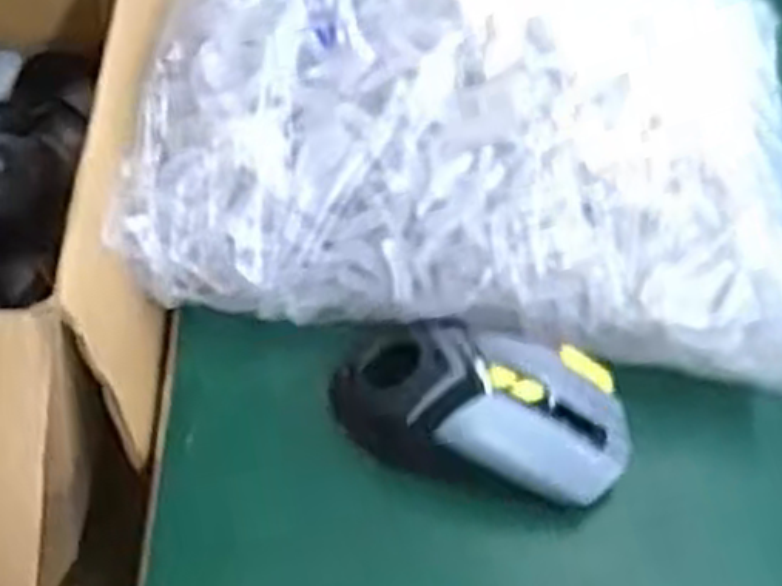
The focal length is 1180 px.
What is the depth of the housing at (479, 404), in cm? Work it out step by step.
Opposite edges: (332, 373), (630, 444)
Physical span ≈ 12.5 cm
Span in pixels = √((630 - 332)² + (444 - 373)²) = 306 px
Depth = focal length · physical span / span in pixels = 1180 · 12.5 / 306 = 48.2 cm
